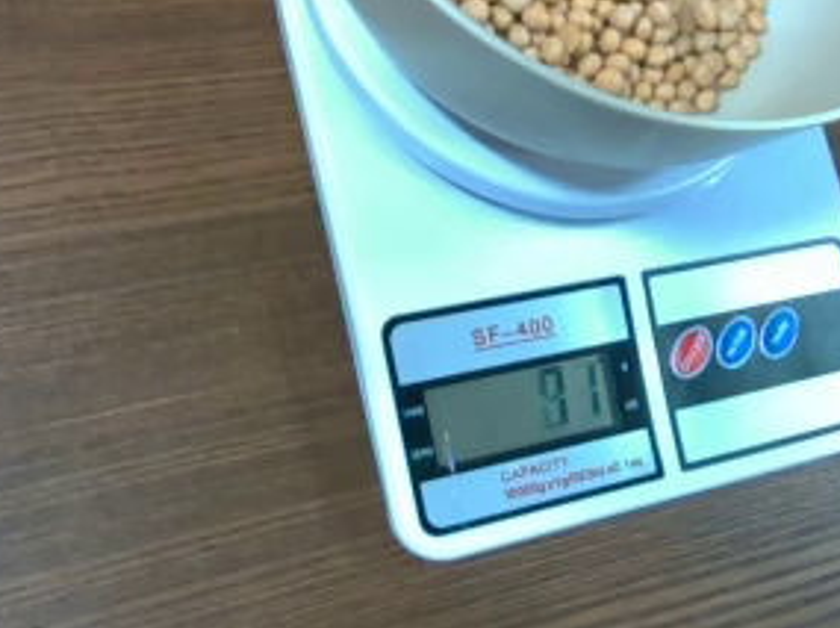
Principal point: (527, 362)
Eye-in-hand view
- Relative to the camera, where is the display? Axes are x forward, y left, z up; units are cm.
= 24.6, 0.5, -1.3
